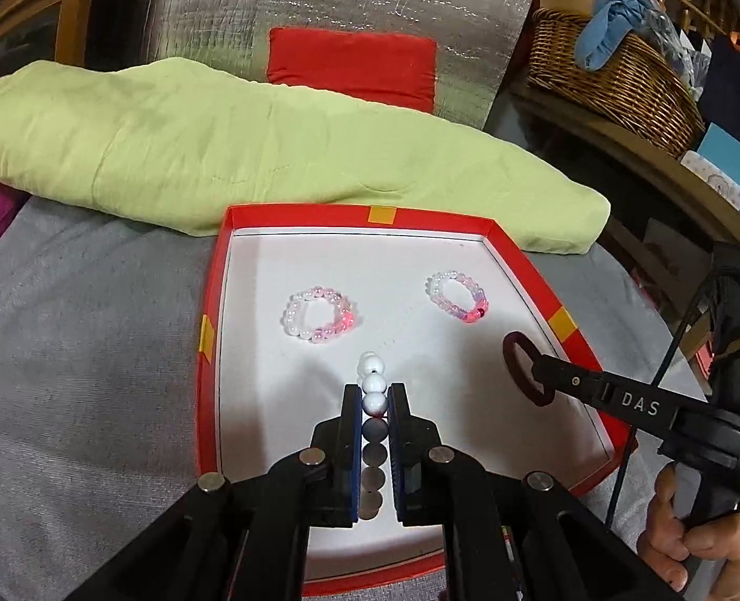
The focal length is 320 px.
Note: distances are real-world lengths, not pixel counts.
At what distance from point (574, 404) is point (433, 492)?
0.205m

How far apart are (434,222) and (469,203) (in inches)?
2.29

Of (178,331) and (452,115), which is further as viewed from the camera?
(452,115)

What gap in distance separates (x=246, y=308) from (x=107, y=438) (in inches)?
4.93

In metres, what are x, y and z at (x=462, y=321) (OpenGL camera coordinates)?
(0.070, -0.015, -0.239)

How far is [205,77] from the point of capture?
0.359 meters

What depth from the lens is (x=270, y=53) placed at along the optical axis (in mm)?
586

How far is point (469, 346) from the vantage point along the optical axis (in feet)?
0.730

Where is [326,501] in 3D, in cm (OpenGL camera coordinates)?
(-1.0, -4.6, -6.3)

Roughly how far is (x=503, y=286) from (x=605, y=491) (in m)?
0.205

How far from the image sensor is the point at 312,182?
0.880ft

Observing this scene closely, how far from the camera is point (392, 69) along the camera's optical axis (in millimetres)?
618

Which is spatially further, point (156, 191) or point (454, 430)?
point (156, 191)

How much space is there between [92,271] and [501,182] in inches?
17.13

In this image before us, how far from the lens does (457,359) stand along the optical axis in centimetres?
21.2

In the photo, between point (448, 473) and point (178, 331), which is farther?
point (178, 331)

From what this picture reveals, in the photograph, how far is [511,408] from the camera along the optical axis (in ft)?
0.627

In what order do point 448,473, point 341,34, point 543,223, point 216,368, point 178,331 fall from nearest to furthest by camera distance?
point 448,473
point 216,368
point 178,331
point 543,223
point 341,34

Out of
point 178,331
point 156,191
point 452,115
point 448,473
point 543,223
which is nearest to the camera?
point 448,473

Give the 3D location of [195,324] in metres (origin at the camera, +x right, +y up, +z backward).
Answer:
(-0.116, -0.015, -0.192)

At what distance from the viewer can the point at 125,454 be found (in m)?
0.120

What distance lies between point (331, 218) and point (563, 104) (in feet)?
2.260

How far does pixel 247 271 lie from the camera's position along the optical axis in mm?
230
